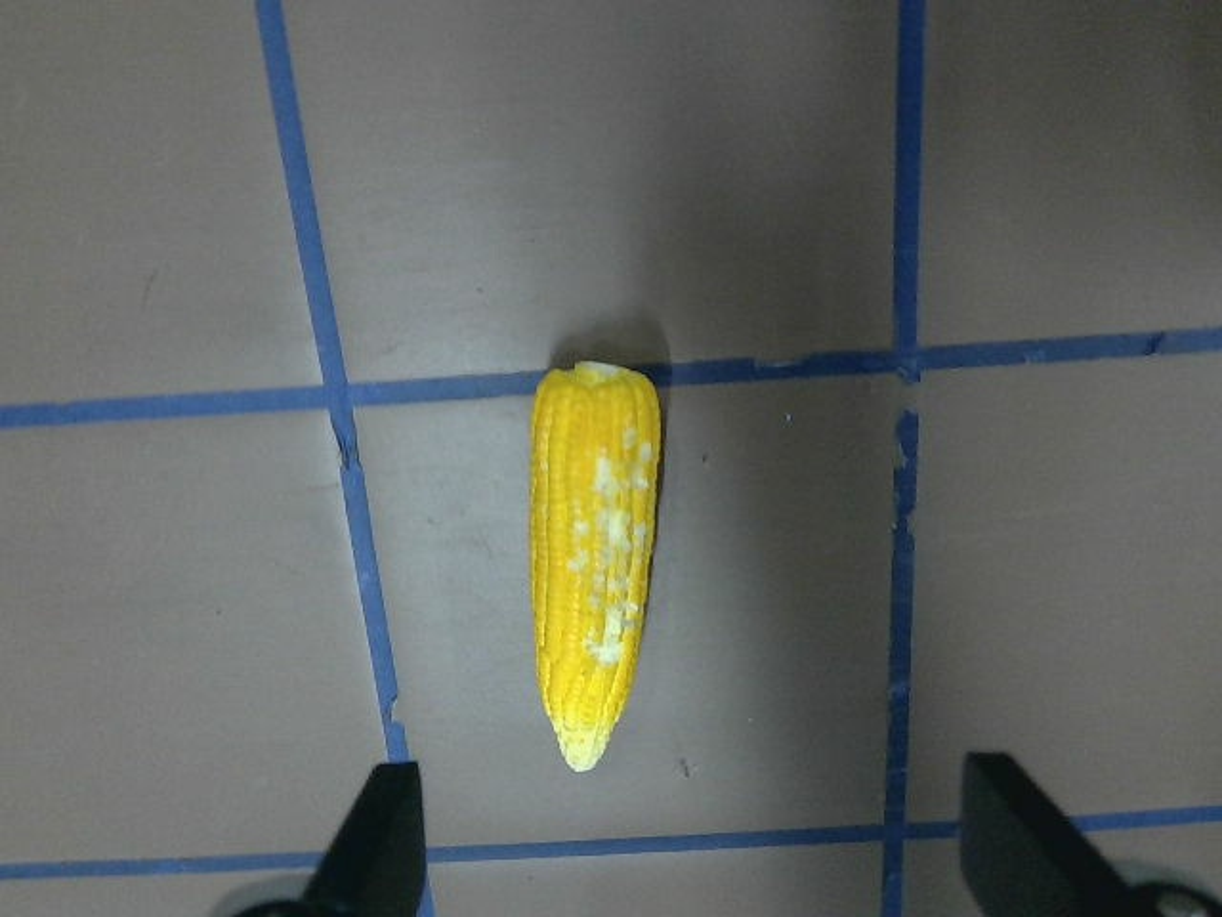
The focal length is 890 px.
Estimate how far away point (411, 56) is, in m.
0.33
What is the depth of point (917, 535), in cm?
39.7
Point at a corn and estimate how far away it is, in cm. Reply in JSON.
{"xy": [596, 428], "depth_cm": 33.7}
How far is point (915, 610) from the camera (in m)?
0.41
